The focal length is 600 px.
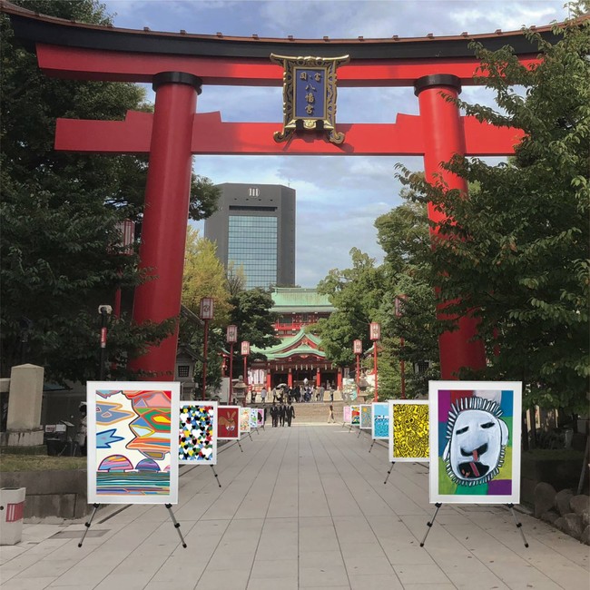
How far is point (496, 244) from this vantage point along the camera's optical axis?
7.84 metres

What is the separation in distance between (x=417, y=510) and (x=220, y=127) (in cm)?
1124

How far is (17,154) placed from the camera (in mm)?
17750

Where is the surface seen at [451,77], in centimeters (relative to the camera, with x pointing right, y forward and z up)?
(422, 1609, 586)

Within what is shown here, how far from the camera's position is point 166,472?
691 cm

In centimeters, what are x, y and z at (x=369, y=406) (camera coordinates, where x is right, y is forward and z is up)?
(287, 2289, -427)

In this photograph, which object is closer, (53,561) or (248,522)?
(53,561)

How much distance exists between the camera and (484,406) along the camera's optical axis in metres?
6.97

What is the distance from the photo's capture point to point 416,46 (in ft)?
53.0

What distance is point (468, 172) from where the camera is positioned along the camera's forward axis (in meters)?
8.80

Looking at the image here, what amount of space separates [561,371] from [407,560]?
2.97 metres

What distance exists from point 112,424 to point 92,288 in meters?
6.39

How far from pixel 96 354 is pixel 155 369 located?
102 inches

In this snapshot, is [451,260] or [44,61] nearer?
[451,260]

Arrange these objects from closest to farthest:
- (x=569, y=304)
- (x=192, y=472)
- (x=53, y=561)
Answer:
(x=53, y=561) → (x=569, y=304) → (x=192, y=472)

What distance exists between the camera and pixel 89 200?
1533 centimetres

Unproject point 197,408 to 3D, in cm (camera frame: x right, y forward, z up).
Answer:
(-183, 1122, -212)

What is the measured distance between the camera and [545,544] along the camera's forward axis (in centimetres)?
672

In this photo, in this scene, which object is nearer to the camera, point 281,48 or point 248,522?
point 248,522

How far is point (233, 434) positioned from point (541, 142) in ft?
39.5

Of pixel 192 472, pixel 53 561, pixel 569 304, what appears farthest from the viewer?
pixel 192 472

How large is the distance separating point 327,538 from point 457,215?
4.55 m

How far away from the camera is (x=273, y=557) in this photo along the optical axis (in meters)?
6.28
